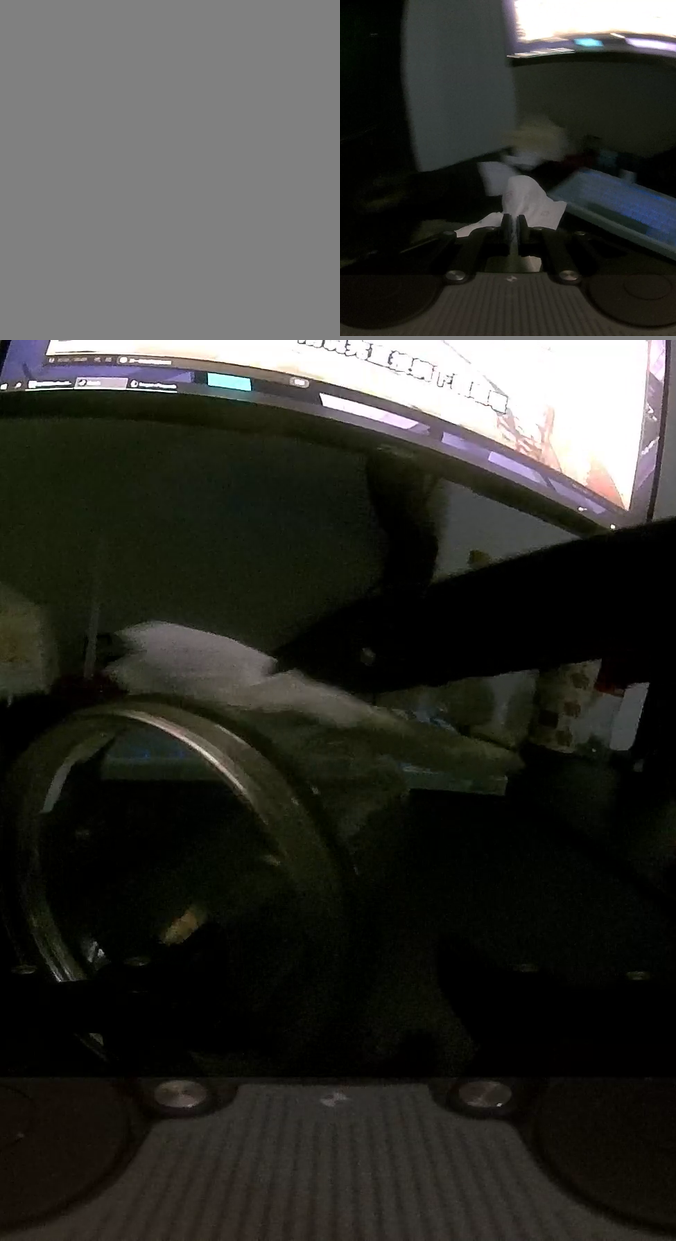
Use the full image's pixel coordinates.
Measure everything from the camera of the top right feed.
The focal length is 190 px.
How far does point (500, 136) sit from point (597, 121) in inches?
21.84

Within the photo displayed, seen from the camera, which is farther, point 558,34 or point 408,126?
point 408,126

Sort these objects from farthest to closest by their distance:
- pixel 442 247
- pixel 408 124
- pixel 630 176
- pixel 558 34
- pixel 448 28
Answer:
pixel 408 124 > pixel 448 28 > pixel 630 176 > pixel 558 34 > pixel 442 247

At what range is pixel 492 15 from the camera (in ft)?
2.449

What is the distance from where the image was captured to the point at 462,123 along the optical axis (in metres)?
1.234

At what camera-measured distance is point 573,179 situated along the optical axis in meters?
0.414

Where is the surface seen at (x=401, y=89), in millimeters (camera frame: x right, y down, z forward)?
(-743, -550, 1114)

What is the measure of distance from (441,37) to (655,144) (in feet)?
4.461

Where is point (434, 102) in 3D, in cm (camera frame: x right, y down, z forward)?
(-50.7, -45.8, 121.8)

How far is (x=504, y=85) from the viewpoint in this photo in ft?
2.890

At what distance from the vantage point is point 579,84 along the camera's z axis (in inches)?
23.42

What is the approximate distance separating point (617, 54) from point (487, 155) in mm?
501

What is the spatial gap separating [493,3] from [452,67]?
0.535m

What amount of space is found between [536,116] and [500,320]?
23.81 inches

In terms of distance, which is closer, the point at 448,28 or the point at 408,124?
the point at 448,28

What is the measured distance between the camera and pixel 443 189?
45.4 cm

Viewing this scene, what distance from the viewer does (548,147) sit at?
0.537 metres

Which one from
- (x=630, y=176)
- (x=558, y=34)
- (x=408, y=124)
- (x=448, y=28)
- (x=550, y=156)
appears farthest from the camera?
(x=408, y=124)

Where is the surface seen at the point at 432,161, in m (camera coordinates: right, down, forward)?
(-0.558, -0.047, 1.357)

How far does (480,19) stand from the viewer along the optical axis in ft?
2.649

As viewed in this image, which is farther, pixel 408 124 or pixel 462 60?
pixel 408 124

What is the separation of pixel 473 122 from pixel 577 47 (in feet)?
3.065

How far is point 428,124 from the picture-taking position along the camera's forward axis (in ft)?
4.110
